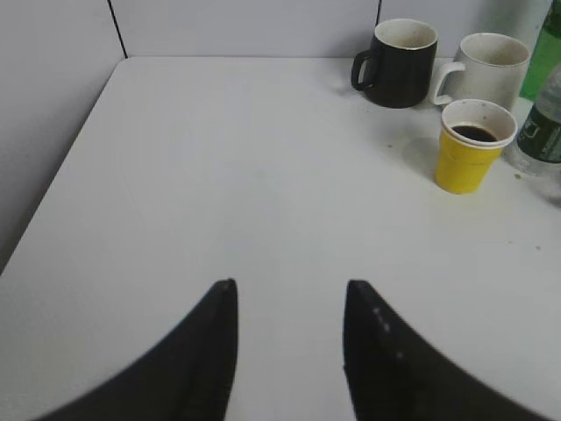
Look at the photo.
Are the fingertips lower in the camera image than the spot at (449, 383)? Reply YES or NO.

NO

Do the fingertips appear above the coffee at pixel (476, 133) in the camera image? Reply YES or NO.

NO

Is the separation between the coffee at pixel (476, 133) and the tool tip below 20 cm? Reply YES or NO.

NO

